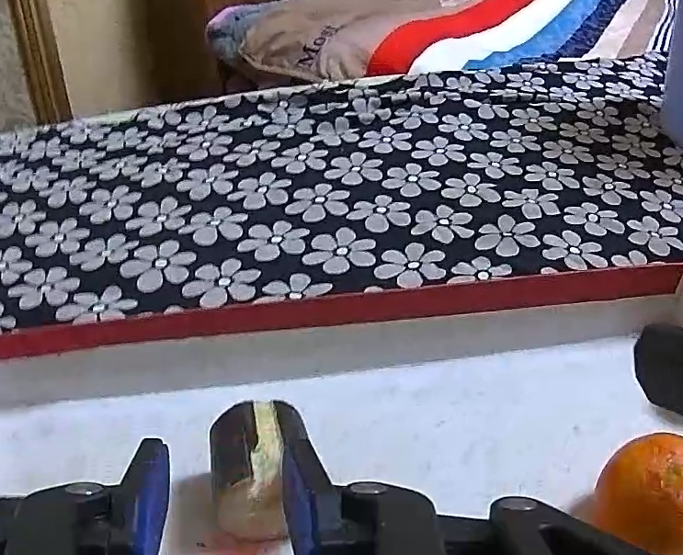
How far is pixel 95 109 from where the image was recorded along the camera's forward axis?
110.5 centimetres

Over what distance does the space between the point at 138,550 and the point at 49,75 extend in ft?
3.346

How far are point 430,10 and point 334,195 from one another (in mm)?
855

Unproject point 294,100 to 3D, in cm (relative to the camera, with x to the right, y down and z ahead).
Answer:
(-3.5, -13.9, 53.1)

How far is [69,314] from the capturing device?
31.6 cm

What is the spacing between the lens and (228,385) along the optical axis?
0.267 meters

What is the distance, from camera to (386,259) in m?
0.352

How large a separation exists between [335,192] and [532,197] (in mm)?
120

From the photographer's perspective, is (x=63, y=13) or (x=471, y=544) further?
(x=63, y=13)

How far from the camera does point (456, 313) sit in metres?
0.270

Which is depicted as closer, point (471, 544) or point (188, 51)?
point (471, 544)

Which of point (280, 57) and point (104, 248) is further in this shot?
point (280, 57)

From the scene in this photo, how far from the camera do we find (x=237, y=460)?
0.201 m

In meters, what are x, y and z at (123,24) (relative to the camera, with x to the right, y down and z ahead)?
(-0.366, -0.445, 1.098)

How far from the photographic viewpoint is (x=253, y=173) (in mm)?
433

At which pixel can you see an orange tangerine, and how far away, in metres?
(653, 492), 0.188 metres

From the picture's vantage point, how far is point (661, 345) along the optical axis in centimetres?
15.3

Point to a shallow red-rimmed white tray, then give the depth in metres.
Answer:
[324, 312], 0.261 metres

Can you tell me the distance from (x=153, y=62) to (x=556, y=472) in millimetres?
1135
